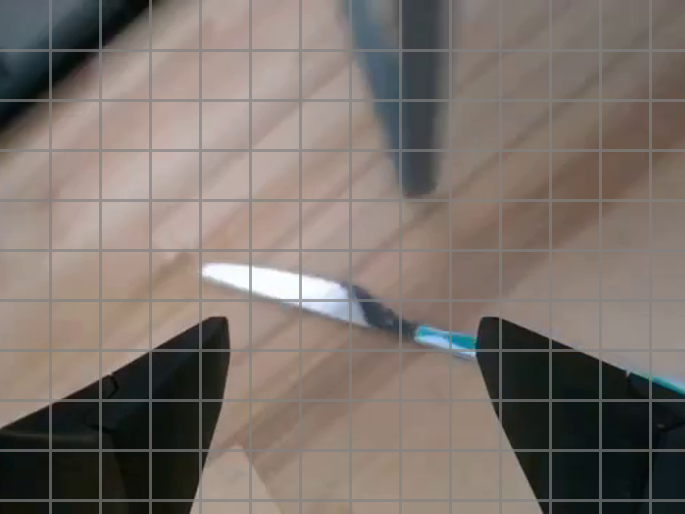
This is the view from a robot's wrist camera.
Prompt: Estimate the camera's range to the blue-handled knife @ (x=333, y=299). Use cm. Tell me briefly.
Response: That's 21.8 cm.

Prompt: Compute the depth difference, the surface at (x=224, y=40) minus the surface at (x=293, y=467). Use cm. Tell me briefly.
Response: The surface at (x=224, y=40) sits 7.5 cm further back.

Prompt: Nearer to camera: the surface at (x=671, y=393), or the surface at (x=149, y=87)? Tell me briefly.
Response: Looks like the surface at (x=671, y=393).

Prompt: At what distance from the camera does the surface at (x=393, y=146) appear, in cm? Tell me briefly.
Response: The depth is 23.5 cm.

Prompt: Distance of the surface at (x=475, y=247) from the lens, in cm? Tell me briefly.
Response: Around 21.5 cm.

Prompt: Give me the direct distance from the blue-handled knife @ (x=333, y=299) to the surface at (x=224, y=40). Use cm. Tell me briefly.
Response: Around 17.4 cm, point to point.

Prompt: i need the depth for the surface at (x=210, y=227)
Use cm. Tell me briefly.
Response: It's roughly 24.1 cm from the lens.

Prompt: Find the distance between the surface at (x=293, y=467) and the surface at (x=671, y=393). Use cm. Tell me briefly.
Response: Roughly 16.3 cm in a straight line.

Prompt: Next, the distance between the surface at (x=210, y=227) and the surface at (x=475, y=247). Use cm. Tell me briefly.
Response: Somewhere around 13.4 cm.

